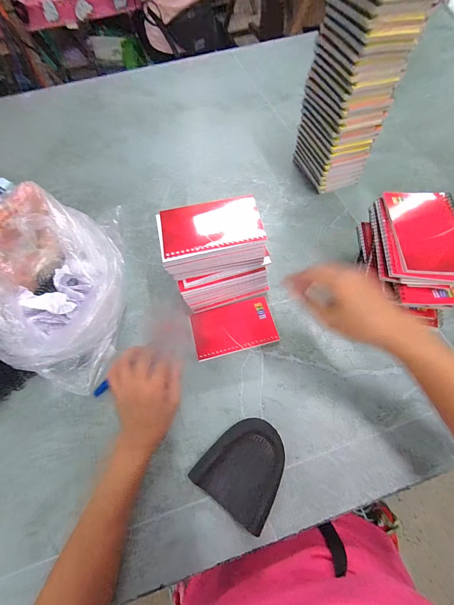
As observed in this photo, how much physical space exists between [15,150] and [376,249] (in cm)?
92.0

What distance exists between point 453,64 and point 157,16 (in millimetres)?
1284

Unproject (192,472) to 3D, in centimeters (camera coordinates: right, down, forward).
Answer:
(-4.3, 21.2, 33.1)

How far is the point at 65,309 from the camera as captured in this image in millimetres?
402

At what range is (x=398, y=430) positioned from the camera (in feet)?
1.169

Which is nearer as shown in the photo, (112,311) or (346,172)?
(112,311)

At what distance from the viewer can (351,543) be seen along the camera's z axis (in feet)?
1.220

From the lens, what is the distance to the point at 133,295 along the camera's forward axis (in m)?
0.474

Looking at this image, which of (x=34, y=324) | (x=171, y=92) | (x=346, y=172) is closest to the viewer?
(x=34, y=324)

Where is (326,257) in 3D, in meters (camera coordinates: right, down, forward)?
(0.182, -0.083, 0.485)

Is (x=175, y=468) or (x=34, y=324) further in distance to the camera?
(x=34, y=324)

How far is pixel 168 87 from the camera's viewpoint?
81.4 cm

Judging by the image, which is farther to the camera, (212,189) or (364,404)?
(212,189)

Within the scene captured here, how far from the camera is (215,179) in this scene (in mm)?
610

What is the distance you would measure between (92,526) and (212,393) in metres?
0.195

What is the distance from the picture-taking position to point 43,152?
721 mm

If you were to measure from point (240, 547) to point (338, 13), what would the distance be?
73.5 cm

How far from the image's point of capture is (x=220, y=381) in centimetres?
39.9

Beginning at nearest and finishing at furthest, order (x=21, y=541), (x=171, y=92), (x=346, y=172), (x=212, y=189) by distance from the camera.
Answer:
1. (x=21, y=541)
2. (x=346, y=172)
3. (x=212, y=189)
4. (x=171, y=92)

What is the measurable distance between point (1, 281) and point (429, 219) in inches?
22.76

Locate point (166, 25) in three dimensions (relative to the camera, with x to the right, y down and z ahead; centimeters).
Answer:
(-29.3, -133.8, 128.6)

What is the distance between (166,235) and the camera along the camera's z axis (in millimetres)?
348

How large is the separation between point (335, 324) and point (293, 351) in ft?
0.491
